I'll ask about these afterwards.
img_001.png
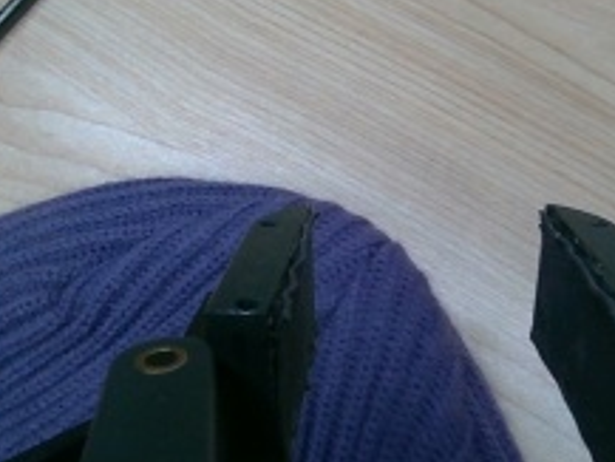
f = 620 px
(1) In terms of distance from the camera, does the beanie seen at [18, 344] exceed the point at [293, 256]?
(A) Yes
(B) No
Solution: A
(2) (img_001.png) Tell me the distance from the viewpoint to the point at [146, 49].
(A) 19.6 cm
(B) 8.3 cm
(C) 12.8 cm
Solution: A
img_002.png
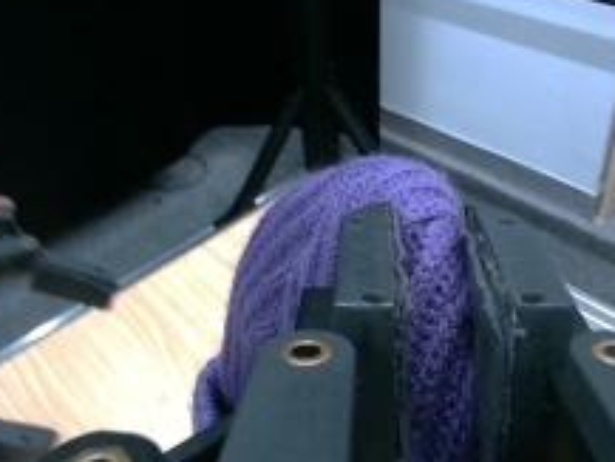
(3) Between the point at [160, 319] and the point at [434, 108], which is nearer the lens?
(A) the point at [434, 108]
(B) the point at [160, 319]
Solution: B
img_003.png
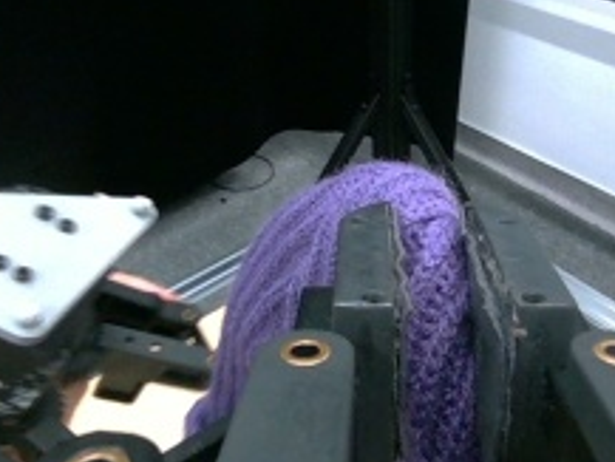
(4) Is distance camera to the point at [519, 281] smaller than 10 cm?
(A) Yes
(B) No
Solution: A
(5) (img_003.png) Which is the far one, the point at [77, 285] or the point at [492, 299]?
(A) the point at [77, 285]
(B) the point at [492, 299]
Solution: A
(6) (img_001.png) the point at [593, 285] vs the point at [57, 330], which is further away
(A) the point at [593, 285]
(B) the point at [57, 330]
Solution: B
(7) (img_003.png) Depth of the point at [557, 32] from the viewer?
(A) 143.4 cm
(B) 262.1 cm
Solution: A
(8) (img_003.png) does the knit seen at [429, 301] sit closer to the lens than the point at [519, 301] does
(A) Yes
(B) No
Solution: B
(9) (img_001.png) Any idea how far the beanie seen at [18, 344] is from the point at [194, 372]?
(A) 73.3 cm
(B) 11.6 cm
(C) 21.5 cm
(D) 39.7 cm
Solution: B
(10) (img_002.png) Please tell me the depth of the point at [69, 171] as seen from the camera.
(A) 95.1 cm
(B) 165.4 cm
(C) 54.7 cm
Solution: B
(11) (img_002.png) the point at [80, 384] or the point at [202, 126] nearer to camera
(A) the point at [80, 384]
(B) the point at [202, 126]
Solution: A
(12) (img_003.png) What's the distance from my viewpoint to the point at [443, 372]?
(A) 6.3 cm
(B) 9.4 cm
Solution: B
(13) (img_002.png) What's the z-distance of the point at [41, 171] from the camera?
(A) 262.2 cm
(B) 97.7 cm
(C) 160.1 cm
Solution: C
